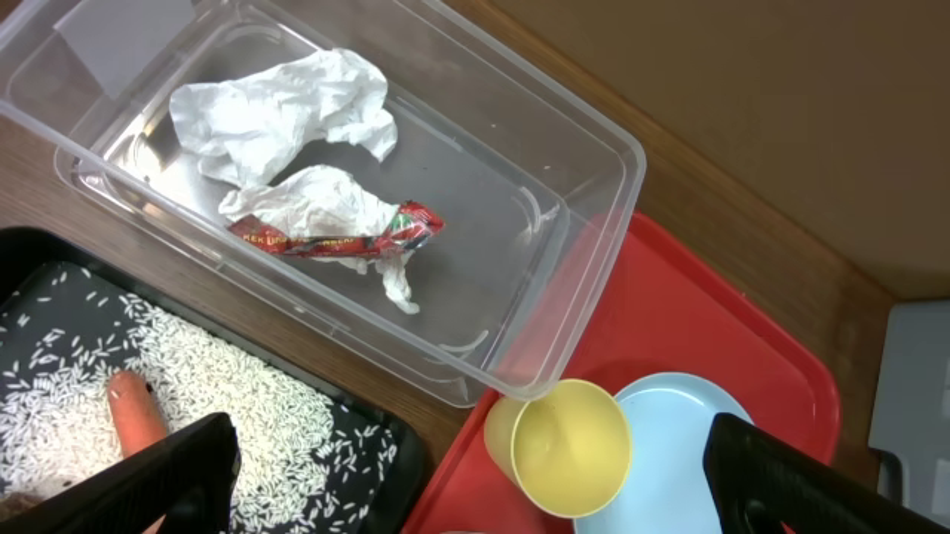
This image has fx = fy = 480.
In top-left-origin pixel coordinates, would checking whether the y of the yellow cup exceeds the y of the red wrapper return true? Yes.
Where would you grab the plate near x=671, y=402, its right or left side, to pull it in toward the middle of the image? Left.
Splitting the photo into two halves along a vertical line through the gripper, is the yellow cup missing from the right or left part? Left.
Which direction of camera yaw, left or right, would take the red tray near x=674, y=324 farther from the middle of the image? Left.
